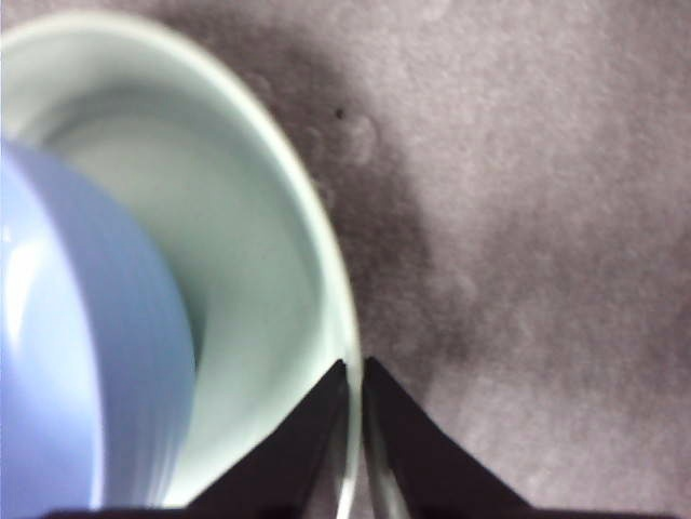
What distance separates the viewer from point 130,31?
0.475ft

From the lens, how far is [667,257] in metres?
0.112

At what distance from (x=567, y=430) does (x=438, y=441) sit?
0.180 feet

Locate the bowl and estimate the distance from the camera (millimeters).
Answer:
[76,356], 160 millimeters

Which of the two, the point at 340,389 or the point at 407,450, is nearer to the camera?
the point at 407,450

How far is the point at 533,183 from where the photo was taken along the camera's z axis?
123 mm

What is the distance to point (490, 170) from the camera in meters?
0.127

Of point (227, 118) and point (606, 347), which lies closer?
point (606, 347)

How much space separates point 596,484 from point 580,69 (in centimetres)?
10.0

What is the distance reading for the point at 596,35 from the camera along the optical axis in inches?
4.63

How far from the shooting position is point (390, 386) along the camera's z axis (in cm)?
10.4

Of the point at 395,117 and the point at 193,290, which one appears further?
the point at 193,290

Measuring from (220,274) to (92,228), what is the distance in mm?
45

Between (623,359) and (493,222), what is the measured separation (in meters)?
0.044

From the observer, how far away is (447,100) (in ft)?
0.430

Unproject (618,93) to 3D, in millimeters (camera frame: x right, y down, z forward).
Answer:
(63, -39, 116)

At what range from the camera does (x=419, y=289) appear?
0.439 ft

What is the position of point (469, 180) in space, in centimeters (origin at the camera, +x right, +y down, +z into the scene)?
(3.0, -2.1, 12.9)
